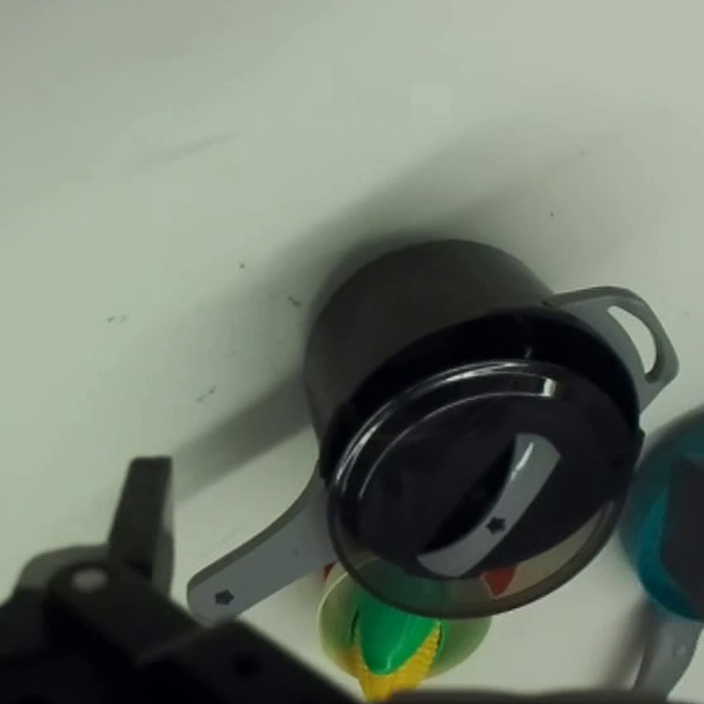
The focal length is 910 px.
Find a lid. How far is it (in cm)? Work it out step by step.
Pixel: (484, 469)
Endpoints: (366, 587), (596, 387)
Span in the image = √((596 - 366)² + (587 - 387)²) = 305 px
Real span ≈ 11.4 cm
Distance = focal length × real span / span in the image = 910 × 11.4 / 305 = 34.0 cm
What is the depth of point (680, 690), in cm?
52.2
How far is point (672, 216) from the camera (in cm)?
38.4
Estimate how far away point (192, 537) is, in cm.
44.1
